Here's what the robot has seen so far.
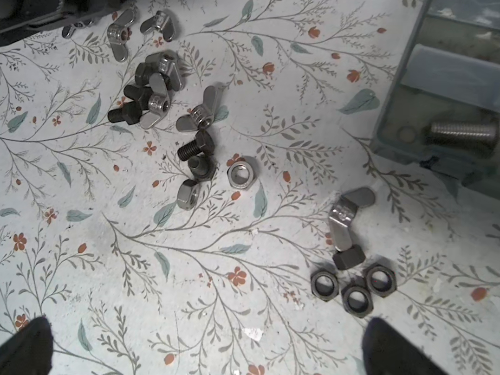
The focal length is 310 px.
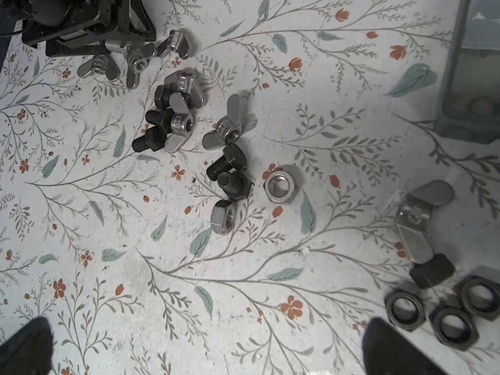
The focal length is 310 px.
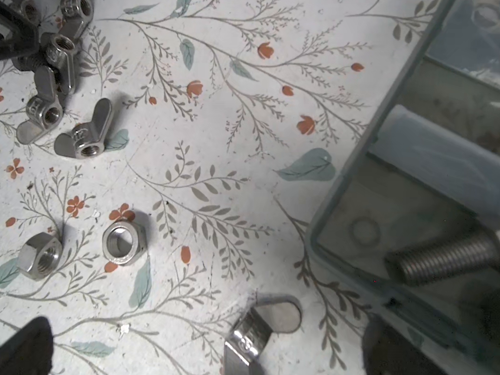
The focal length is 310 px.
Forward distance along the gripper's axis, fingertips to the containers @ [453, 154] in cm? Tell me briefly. 5.3 cm from the fingertips.
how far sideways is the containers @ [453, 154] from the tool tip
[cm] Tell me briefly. Around 10.3 cm right.
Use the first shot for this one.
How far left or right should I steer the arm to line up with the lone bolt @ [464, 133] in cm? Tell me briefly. Looks like 19.5 cm right.
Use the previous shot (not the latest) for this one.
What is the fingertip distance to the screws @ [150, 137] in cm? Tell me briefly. The gap is 22.4 cm.
